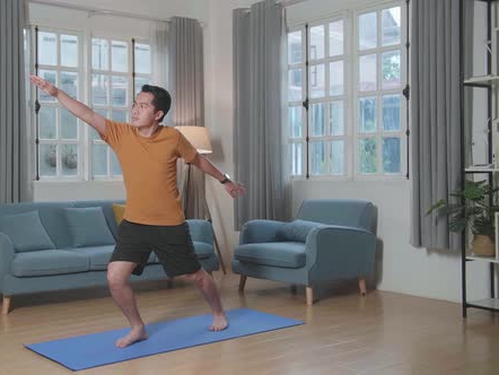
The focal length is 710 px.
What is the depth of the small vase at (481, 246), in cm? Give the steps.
Edge pixels: (471, 246), (495, 246)
Actual span ≈ 15.6 cm
Span in pixels = 495 - 471 = 24 px
Distance from the camera = focal length × actual span / span in pixels = 710 × 15.6 / 24 = 461.5 cm
